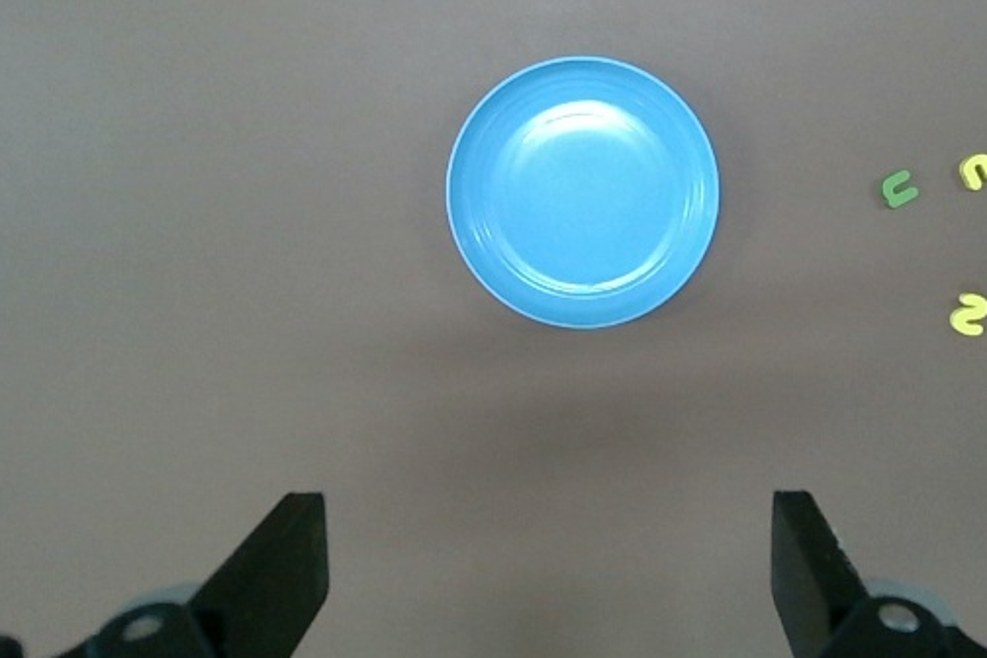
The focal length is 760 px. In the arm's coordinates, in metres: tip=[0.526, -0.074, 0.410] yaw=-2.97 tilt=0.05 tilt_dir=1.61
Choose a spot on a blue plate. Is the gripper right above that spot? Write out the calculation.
Blue plate: at (582, 181)
Going straight down, the gripper lands at: (590, 227)
Error right in the image ≈ -0.005 m
Error up in the image ≈ 0.034 m
Image right, in the arm's axes = (cos(yaw), sin(yaw)) = (cos(-2.97), sin(-2.97)) = (-0.985, -0.171)
Image up, in the arm's axes = (-sin(yaw), cos(yaw)) = (0.171, -0.985)
Move = error right × image right + error up × image up = -0.005 × (-0.985, -0.171) + 0.034 × (0.171, -0.985) = (0.011, -0.033) m
New position = tip + move = (0.526, -0.074) + (0.011, -0.033) = (0.537, -0.107) m
Distance to move = √(0.011² + (-0.033)²) = 0.035 m
Lined up (within 0.02 m)? 0.035 ≥ 0.02, so no
